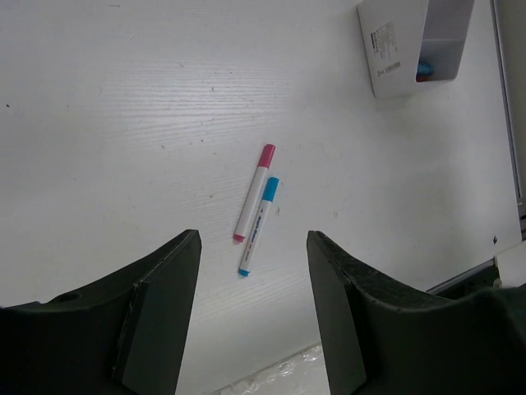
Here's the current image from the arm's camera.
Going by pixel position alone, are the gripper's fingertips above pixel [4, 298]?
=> Yes.
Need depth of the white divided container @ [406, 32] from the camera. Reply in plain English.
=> The white divided container @ [406, 32] sits about 40.5 cm away.
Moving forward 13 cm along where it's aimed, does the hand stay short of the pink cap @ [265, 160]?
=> yes
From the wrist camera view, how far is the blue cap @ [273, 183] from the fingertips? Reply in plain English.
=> Approximately 24.9 cm.
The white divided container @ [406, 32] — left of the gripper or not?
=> no
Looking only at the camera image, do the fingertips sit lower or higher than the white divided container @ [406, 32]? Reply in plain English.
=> In the camera image, the fingertips appear lower than the white divided container @ [406, 32].
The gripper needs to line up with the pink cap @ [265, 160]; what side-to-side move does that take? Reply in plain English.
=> Maybe 0.7 cm right.
